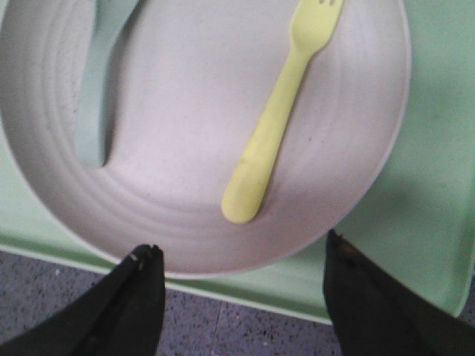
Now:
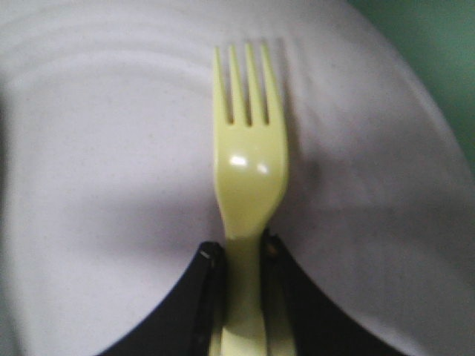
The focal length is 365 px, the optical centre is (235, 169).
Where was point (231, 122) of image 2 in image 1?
out of view
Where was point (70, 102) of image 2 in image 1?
out of view
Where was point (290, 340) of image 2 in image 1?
on the gripper
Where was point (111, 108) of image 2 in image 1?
out of view
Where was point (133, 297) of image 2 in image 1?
[203, 88]
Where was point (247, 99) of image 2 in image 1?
out of view
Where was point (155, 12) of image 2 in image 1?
out of view
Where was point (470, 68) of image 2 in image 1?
out of view
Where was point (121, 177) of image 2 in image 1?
[216, 14]
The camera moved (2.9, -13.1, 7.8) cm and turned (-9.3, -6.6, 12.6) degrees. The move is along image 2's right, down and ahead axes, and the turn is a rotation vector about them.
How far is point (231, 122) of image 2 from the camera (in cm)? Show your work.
Same point in image 1: out of view, so can't triangulate
Depth ≈ 11.6 cm
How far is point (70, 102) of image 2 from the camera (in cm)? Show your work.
Same point in image 1: out of view, so can't triangulate
Depth ≈ 12.8 cm
